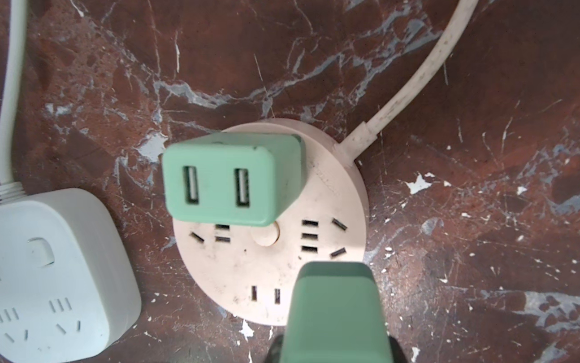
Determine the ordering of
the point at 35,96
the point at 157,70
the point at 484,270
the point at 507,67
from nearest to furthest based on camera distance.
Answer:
1. the point at 507,67
2. the point at 484,270
3. the point at 157,70
4. the point at 35,96

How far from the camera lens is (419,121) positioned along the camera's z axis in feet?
0.489

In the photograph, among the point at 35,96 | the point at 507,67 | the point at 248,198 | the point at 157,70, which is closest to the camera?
the point at 248,198

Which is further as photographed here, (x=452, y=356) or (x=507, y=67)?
(x=452, y=356)

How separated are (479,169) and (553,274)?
6.8cm

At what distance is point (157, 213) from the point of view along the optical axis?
20.6cm

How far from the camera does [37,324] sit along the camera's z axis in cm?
21.1

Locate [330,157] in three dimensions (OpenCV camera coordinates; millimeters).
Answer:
(19, -10, 137)

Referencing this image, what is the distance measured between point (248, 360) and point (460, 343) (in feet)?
0.451

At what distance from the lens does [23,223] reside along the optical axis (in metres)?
0.195

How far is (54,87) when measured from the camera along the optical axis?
206mm

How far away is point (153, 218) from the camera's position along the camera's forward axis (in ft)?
0.682

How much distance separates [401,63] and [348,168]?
0.189 feet

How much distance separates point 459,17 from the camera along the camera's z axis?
0.391ft

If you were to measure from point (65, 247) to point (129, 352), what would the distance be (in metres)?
0.097

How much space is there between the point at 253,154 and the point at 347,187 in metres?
0.056

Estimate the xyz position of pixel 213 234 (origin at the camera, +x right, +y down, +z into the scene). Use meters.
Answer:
(-0.038, 0.026, 0.164)

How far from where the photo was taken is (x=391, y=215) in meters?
0.164

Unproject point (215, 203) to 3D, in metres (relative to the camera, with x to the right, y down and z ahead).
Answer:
(-0.024, 0.007, 0.106)

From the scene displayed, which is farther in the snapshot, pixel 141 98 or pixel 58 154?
pixel 58 154

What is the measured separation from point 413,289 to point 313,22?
149 mm

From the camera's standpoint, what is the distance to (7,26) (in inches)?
8.07
